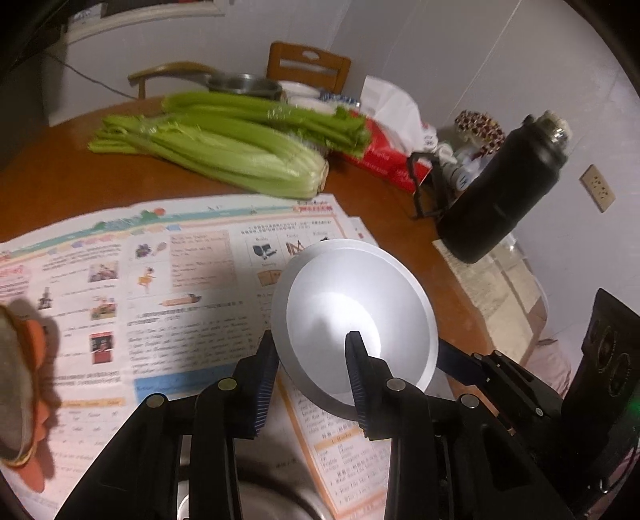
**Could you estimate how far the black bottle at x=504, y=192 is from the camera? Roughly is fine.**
26 centimeters.

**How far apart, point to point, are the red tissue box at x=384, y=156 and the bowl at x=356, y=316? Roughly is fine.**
32 centimeters.

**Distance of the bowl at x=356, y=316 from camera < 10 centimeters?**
Nope.

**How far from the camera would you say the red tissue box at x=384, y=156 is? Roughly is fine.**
37 centimeters.

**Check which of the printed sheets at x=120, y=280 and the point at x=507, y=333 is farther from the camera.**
The point at x=507, y=333.

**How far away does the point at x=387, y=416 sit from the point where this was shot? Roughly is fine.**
7 centimeters.

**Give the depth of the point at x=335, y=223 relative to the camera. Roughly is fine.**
30 centimeters.

